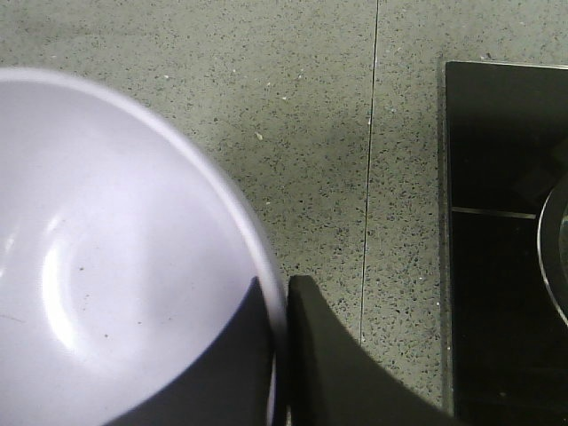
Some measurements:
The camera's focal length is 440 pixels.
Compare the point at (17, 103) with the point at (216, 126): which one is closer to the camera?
point at (17, 103)
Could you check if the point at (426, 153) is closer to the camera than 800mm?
yes
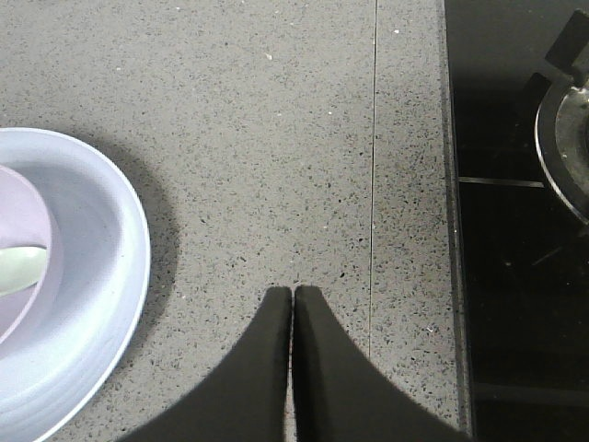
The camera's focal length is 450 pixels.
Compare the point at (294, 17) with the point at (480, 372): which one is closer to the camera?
point at (480, 372)
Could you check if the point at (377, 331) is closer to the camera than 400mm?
yes
